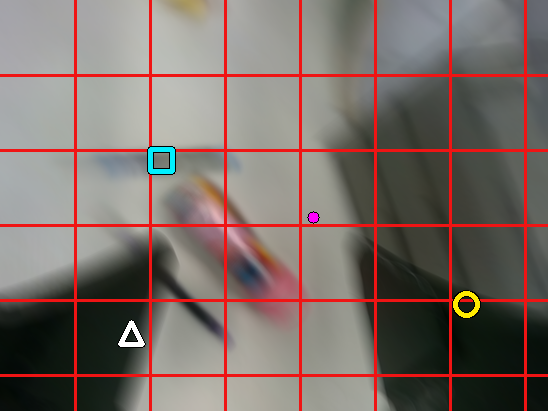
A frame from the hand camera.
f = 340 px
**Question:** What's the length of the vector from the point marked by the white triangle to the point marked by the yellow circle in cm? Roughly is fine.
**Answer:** 10

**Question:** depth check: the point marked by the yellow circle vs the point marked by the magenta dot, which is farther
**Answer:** point marked by the magenta dot

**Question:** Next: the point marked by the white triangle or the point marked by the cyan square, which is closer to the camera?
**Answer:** point marked by the white triangle

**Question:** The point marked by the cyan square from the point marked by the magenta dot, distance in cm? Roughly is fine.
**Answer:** 15

